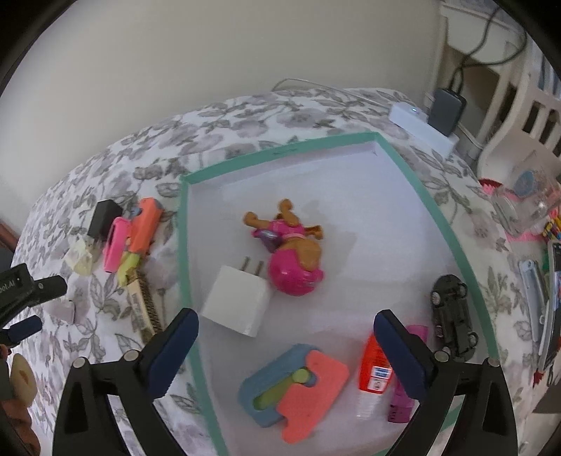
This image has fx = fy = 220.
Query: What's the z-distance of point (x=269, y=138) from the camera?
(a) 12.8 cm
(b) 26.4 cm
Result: b
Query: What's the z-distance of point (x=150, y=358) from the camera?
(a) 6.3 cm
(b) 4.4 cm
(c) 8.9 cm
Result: a
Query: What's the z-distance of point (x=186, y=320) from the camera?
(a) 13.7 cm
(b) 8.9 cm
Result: b
